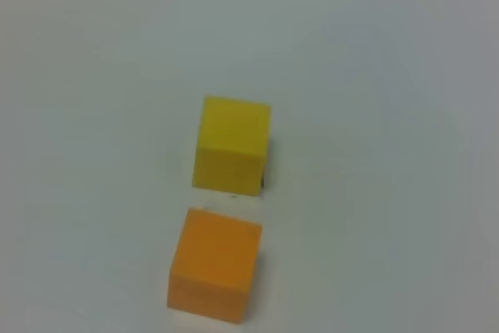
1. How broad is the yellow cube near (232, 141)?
about 4.0 centimeters
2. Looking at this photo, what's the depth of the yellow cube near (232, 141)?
about 41.2 centimeters
